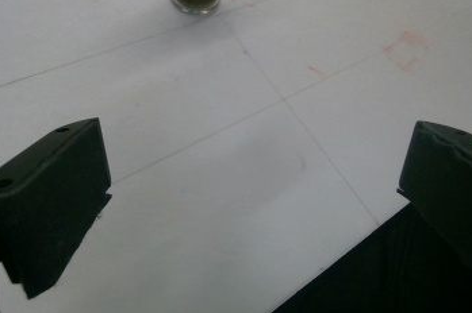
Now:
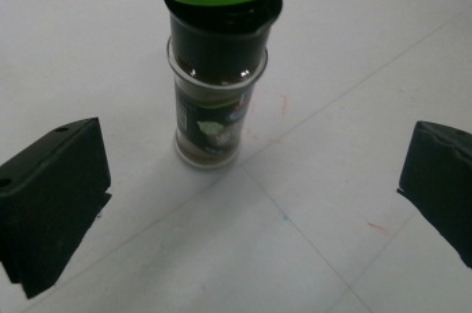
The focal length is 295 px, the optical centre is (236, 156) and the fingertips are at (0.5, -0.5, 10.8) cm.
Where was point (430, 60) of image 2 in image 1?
out of view
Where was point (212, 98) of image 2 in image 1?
out of view
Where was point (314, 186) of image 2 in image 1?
[273, 38]
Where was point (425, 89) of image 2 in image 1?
out of view
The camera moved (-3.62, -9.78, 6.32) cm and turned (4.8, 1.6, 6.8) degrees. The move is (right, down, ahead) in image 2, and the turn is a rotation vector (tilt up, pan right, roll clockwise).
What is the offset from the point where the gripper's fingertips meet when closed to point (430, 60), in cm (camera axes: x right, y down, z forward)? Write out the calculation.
In image 1: out of view, so can't triangulate
Depth ≈ 26.1 cm
Right of the camera ≈ 17.4 cm
Down from the camera ≈ -8.7 cm
Offset = (right, down, depth) - fingertips = (17.4, -8.7, 26.1) - (0.5, -0.5, 10.8) = (16.9, -8.2, 15.3) cm
Would closing now pinch that exact spot? no
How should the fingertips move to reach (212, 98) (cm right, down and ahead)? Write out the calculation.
In image 1: out of view, so can't triangulate
Depth ≈ 12.2 cm
Right of the camera = (x - centre x) · depth / focal length = (212 - 236) · 12.2 / 295 = -1.0 cm
Down from the camera = (y - centre y) · depth / focal length = (98 - 156) · 12.2 / 295 = -2.4 cm
Offset = (right, down, depth) - fingertips = (-1.0, -2.4, 12.2) - (0.5, -0.5, 10.8) = (-1.5, -1.9, 1.4) cm
Would closing now pinch that exact spot? no
